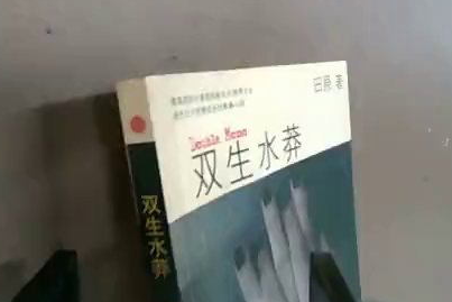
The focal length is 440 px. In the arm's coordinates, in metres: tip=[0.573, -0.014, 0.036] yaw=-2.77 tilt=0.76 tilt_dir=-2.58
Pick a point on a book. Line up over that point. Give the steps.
Book: pixel (246, 182)
Going straight down, the gripper lands at: (195, 261)
Error right in the image ≈ 0.036 m
Error up in the image ≈ 0.024 m
Image right, in the arm's axes = (cos(yaw), sin(yaw)) = (cos(-2.77), sin(-2.77)) = (-0.932, -0.363)
Image up, in the arm's axes = (-sin(yaw), cos(yaw)) = (0.363, -0.932)
Move = error right × image right + error up × image up = 0.036 × (-0.932, -0.363) + 0.024 × (0.363, -0.932) = (-0.025, -0.035) m
Goal = tip + move = (0.573, -0.014) + (-0.025, -0.035) = (0.548, -0.049) m
Length of the move = √((-0.025)² + (-0.035)²) = 0.043 m
Already lined up (within 0.02 m)? 0.043 ≥ 0.02, so no
